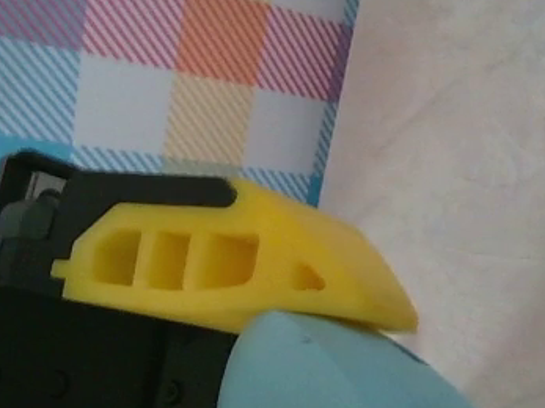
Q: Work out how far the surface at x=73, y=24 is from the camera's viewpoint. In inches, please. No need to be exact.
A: 24 in
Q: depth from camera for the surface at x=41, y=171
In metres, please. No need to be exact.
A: 0.15 m
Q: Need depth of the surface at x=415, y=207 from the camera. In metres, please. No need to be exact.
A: 0.51 m
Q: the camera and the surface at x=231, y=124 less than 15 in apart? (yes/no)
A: no
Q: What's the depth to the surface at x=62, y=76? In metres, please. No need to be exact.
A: 0.62 m
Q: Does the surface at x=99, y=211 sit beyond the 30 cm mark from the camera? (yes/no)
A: no
